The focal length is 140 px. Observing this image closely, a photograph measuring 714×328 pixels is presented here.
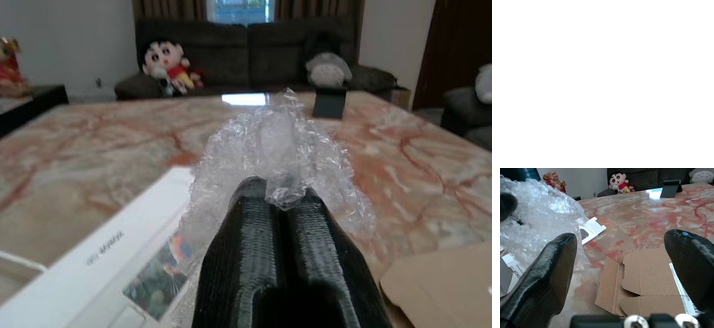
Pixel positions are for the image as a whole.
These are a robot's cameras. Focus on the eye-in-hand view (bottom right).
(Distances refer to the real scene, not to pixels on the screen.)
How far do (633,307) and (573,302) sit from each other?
0.098 meters

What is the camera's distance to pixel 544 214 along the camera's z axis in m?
0.166

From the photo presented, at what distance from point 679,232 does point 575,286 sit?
0.208 meters

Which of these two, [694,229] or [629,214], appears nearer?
[694,229]

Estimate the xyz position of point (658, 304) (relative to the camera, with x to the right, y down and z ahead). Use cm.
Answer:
(6.6, 7.3, 16.8)

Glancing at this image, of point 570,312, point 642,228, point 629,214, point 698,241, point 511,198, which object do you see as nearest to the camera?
point 698,241

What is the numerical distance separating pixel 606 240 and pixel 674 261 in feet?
0.941

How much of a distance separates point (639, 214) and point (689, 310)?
1.268 feet

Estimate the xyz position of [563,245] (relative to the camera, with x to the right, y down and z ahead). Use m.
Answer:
(-0.023, 0.000, 0.072)

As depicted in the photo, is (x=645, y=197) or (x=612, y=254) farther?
(x=645, y=197)

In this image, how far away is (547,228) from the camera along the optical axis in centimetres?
16.7

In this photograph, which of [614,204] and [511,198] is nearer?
[511,198]

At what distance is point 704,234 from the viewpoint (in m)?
0.306

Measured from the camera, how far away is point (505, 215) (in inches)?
5.70

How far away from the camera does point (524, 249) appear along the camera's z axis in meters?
0.157

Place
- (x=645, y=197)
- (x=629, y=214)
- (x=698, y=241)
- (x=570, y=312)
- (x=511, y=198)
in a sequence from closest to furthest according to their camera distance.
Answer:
(x=698, y=241), (x=511, y=198), (x=570, y=312), (x=629, y=214), (x=645, y=197)

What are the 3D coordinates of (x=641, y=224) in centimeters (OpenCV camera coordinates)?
(10.9, -6.6, 41.1)

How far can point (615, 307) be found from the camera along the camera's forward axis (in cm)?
18.5

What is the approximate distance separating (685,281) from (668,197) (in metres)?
0.623

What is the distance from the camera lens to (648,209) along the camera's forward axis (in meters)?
0.524

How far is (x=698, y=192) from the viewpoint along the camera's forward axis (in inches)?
23.01

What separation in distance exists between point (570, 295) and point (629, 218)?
336 mm

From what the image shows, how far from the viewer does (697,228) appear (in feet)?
1.093
